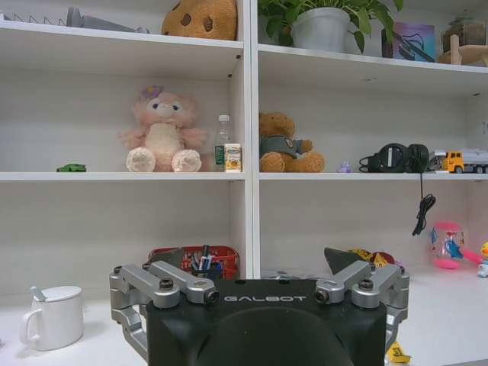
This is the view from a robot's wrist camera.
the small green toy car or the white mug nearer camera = white mug
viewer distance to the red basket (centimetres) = 77
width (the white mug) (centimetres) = 11
